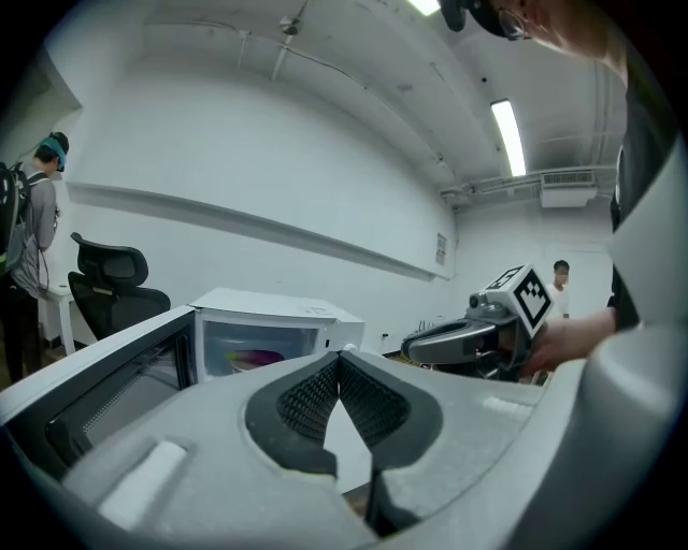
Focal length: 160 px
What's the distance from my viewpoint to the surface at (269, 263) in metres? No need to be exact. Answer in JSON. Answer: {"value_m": 1.4}
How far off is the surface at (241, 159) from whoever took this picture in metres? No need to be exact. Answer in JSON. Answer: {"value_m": 1.0}
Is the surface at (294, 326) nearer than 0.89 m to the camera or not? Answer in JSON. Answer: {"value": true}
